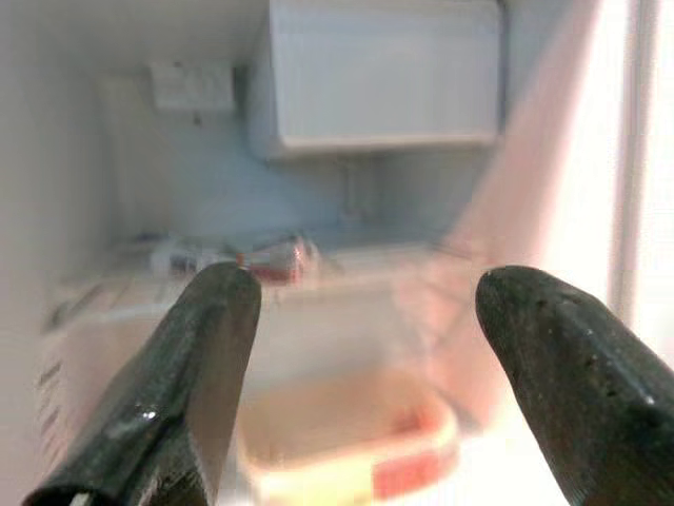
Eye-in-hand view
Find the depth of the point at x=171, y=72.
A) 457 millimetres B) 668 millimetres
A
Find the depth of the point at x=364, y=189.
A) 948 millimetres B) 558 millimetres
B
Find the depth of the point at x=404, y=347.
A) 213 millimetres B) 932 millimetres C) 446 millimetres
C
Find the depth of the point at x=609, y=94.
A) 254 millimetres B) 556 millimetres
A
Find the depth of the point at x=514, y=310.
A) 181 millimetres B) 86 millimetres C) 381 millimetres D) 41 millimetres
B
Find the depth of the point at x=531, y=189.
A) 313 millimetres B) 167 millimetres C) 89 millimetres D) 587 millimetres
A
